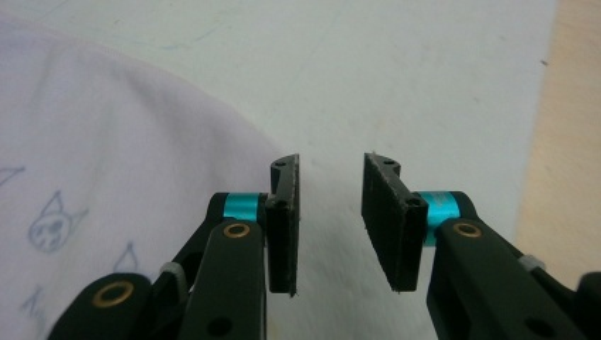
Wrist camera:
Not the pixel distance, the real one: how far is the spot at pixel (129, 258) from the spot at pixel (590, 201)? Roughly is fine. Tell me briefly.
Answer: approx 215 mm
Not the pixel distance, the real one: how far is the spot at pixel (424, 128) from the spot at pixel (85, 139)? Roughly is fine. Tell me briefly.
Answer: approx 179 mm
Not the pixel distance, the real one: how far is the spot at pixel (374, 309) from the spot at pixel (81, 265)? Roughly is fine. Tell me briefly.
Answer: approx 123 mm
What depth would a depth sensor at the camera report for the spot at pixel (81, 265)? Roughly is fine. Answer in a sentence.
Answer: I'd say 131 mm.
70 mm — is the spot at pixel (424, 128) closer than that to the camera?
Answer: No.
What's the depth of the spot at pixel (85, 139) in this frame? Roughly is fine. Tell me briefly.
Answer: Around 166 mm.
